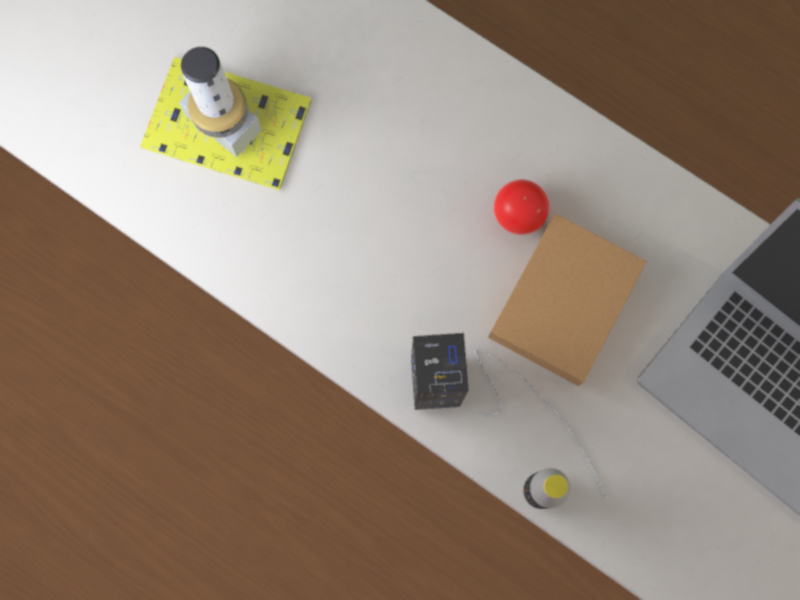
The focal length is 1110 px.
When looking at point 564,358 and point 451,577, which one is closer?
point 564,358

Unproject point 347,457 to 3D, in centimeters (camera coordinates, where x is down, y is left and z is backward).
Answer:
(33.4, 11.1, -235.4)

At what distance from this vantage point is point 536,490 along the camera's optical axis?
4.843 feet

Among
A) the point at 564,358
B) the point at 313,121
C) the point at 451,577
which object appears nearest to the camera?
the point at 564,358

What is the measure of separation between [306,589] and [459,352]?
3.435 ft

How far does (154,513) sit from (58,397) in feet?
1.071

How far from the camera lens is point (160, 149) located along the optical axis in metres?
1.691

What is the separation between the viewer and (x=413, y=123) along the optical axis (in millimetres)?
1712

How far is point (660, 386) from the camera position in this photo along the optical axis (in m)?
1.618

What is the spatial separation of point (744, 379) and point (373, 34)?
2.532 ft

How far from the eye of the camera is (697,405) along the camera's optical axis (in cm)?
161.3

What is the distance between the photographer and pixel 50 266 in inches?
95.95

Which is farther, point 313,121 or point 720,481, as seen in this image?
point 313,121

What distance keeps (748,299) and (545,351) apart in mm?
322

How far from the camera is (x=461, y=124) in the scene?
1712 millimetres

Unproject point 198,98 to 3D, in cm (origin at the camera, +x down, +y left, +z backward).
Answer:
(-28.0, 28.0, -153.9)

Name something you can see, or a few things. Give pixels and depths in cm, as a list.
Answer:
- can (207, 81): 148.0 cm

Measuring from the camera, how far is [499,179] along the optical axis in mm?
1694
